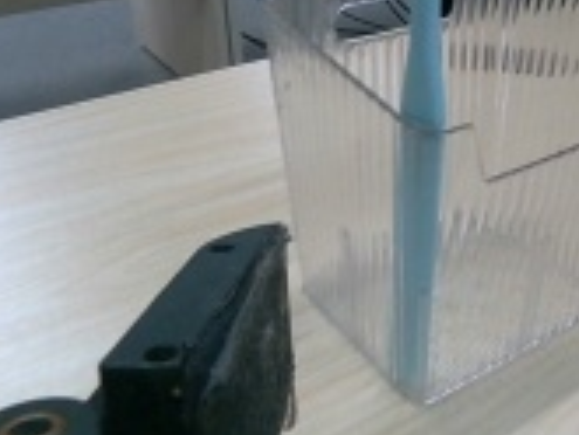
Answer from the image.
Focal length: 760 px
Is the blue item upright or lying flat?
upright
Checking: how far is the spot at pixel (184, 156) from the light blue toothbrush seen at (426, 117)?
0.223 metres
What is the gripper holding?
nothing visible
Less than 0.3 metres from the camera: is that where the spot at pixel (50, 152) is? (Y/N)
N
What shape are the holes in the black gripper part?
round
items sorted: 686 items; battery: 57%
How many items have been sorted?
686 items
